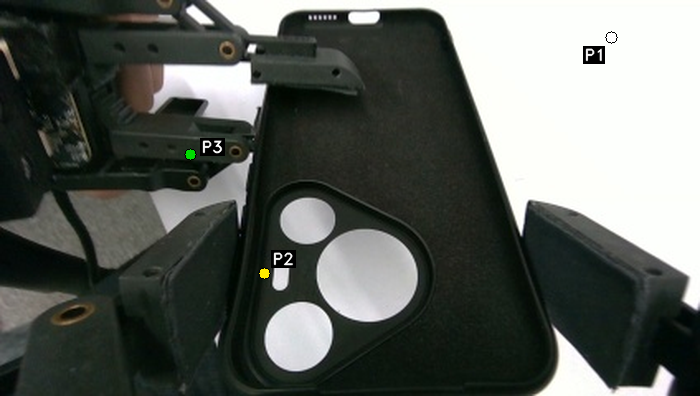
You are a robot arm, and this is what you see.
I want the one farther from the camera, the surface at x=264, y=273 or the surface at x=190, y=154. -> surface at x=190, y=154
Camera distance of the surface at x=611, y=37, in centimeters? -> 22.7
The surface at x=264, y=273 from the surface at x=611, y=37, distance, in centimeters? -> 26.2
